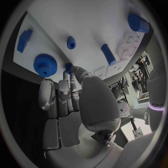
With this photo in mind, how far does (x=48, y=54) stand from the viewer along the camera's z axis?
0.076 m

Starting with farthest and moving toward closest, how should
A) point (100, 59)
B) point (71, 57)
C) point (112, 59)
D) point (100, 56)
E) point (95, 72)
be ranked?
point (95, 72), point (100, 59), point (100, 56), point (71, 57), point (112, 59)

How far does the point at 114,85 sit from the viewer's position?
1.330 metres

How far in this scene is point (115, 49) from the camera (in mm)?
107

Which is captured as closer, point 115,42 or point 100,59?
point 115,42

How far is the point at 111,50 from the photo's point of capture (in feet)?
0.362

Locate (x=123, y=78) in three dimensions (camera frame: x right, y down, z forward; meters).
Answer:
(0.723, -0.084, 0.662)

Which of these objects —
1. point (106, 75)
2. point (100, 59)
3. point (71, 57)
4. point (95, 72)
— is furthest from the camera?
point (106, 75)

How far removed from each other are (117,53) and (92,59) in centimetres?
9.6

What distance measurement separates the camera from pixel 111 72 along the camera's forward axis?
22.9 centimetres

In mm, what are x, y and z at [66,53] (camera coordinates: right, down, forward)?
(-29, -45, 79)

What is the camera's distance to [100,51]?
0.308ft

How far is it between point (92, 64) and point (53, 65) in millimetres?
109

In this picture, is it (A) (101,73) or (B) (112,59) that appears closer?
(B) (112,59)

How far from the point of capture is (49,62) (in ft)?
0.268

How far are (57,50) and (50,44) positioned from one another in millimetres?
17

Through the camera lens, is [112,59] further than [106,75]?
No

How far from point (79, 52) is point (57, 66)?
2.64 inches

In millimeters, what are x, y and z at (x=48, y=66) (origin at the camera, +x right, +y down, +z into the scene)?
(-74, -29, 83)

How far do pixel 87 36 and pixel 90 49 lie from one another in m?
0.027

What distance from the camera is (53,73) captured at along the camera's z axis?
114 millimetres

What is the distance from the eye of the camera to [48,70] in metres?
0.088

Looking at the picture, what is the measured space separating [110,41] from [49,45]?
119mm
